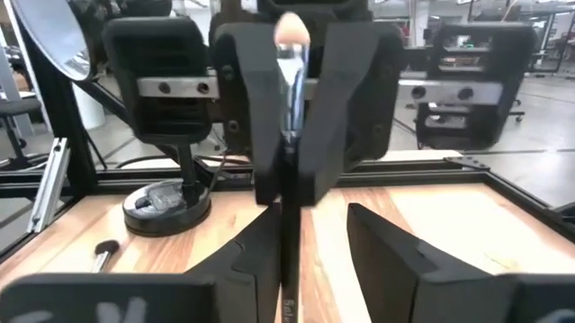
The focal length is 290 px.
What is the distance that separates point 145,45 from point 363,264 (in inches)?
5.06

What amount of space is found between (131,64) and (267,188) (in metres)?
0.101

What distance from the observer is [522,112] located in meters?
4.258

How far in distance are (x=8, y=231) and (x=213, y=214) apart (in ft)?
0.936

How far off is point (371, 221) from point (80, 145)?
1.777ft

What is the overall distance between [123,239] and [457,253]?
43.3 cm

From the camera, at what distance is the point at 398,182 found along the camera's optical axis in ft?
1.734

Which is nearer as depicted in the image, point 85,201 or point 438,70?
point 438,70

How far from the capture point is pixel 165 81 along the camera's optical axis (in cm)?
13.7

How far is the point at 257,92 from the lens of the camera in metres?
0.097

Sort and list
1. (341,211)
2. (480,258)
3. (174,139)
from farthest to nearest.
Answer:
(341,211) > (480,258) > (174,139)

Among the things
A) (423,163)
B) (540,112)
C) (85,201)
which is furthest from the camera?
(540,112)

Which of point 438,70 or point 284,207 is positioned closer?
point 284,207

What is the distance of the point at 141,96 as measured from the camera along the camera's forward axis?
14.6 centimetres

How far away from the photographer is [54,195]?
44.2 centimetres

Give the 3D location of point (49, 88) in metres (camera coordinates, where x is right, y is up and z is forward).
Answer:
(-0.358, 0.110, 0.436)

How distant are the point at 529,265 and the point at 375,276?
37.2 cm

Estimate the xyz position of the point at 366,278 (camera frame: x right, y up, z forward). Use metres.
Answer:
(0.024, -0.035, 0.087)

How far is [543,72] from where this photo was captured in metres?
4.657

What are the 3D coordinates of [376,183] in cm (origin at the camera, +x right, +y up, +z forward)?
(16.1, -4.1, 52.8)

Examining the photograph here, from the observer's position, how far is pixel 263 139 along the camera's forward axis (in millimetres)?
88

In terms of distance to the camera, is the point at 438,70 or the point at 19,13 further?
the point at 19,13

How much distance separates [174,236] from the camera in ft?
1.310
